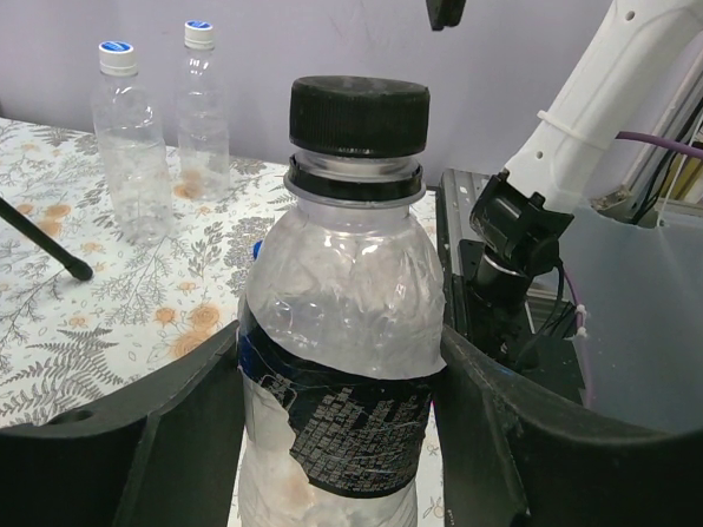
Determine the distance from the surface at (235,330) to the bottle seen at (343,342). (in millimeters) Format: JSON
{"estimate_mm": 44}
How far away does the bottle seen at (343,342) sit from the point where this was shot? (in millimeters) Format: JSON
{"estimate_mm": 99}
delta depth the surface at (169,113) vs the surface at (656,340)? (in millimeters) Format: JSON
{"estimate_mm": 210}
